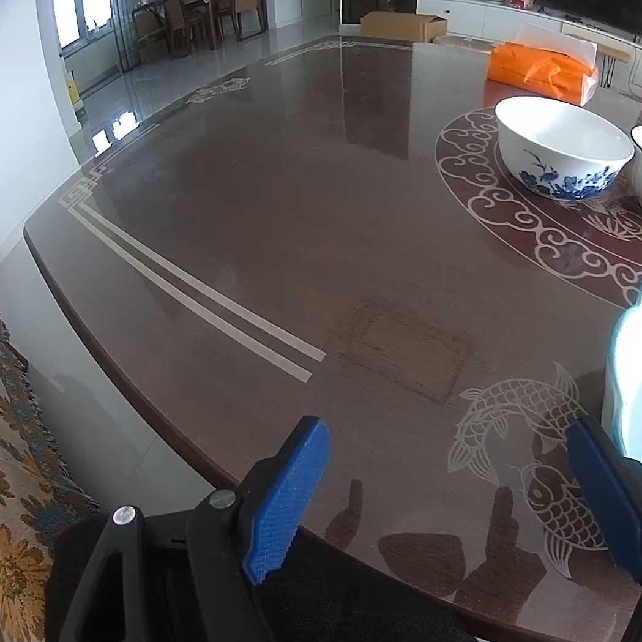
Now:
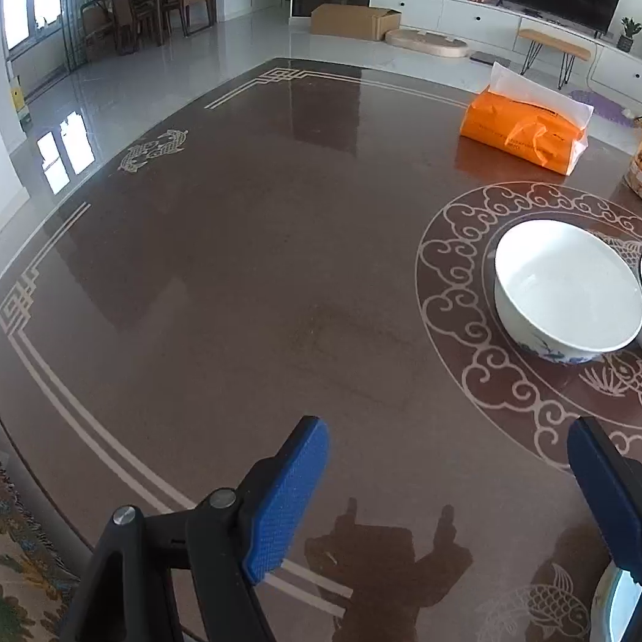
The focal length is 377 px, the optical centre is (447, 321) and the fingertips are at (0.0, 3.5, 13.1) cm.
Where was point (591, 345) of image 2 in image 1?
[580, 154]
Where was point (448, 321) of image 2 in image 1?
[459, 170]
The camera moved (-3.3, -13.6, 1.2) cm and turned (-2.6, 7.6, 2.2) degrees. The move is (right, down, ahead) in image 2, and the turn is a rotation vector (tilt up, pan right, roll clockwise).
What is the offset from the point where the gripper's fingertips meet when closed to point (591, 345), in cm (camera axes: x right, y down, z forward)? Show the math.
In image 1: (580, 154)
Lens distortion: too large to triangulate
Estimated depth ≈ 23.4 cm
Right of the camera ≈ 9.5 cm
Down from the camera ≈ 1.5 cm
Offset = (right, down, depth) - fingertips = (9.5, 1.5, 23.4) - (0.0, 3.5, 13.1) = (9.5, -2.0, 10.3) cm
Would the fingertips close on that exact spot? no
